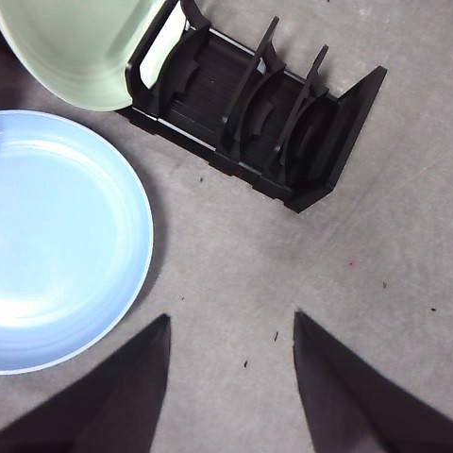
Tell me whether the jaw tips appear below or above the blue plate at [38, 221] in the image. below
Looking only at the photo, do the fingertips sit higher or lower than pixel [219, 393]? higher
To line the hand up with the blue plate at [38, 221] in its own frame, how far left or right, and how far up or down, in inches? left: 6.2 in, down: 2.0 in
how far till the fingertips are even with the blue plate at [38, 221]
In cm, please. roughly 21.9 cm
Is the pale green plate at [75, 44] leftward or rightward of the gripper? left
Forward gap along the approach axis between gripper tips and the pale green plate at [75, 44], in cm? roughly 24.6 cm
